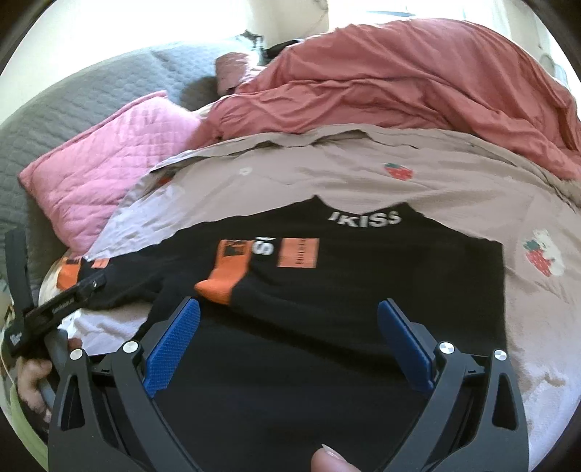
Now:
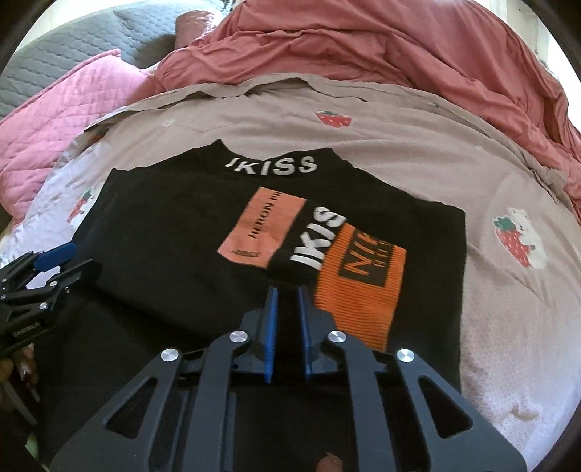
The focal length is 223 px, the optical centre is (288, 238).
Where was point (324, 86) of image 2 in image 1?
[380, 136]
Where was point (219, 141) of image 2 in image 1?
[315, 196]
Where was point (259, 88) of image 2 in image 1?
[324, 138]
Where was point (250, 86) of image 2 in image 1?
[315, 137]
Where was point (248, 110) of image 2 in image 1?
[324, 163]
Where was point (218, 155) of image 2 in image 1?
[317, 209]
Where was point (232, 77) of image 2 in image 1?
[296, 127]
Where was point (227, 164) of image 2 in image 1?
[330, 218]
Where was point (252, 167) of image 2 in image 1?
[353, 220]
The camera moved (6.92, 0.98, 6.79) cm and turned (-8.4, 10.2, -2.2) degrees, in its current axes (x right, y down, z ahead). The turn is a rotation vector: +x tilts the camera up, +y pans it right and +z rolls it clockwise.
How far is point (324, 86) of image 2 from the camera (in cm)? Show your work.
Match in image 1: (380, 136)
Lens distortion: too large to triangulate
Depth ≈ 35.9 cm
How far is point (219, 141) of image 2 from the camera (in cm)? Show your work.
Match in image 1: (315, 196)
Lens distortion: too large to triangulate
Depth ≈ 24.0 cm
